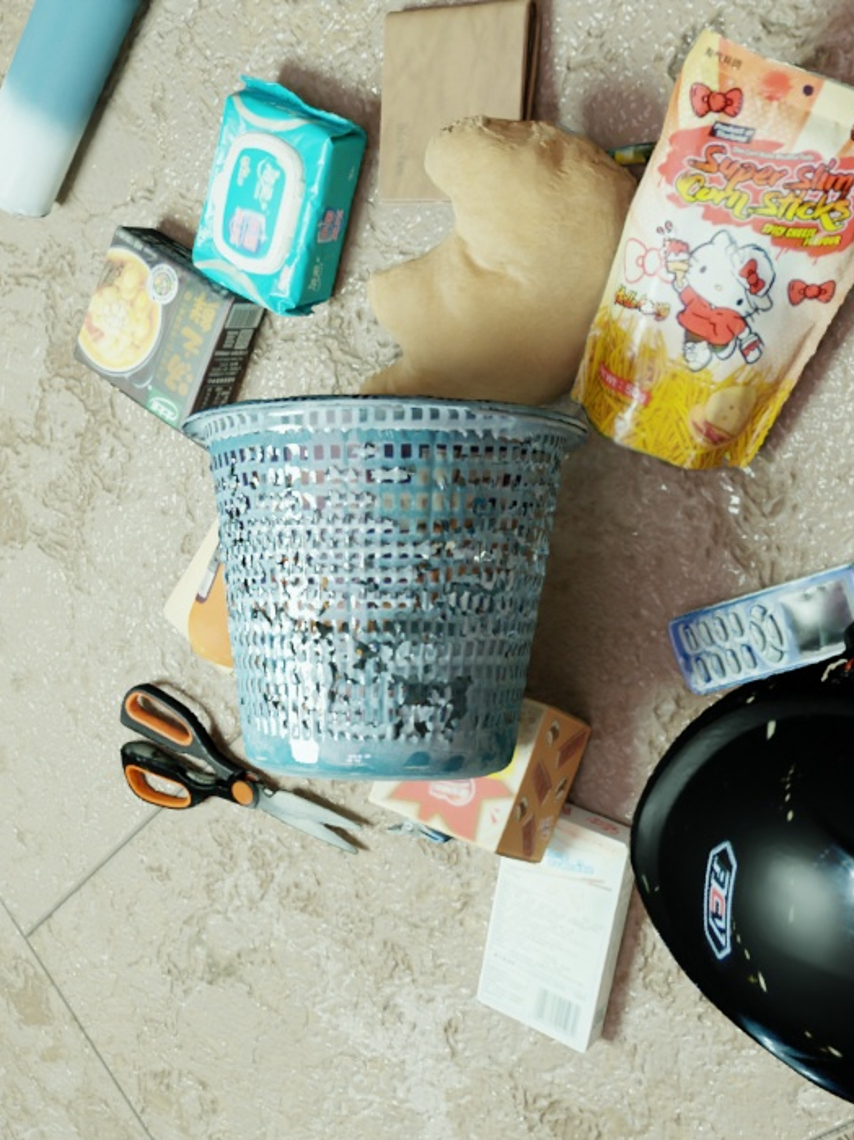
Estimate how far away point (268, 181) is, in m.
0.930
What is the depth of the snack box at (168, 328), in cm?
103.9
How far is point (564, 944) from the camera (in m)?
0.956
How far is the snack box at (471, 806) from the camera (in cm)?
92.5
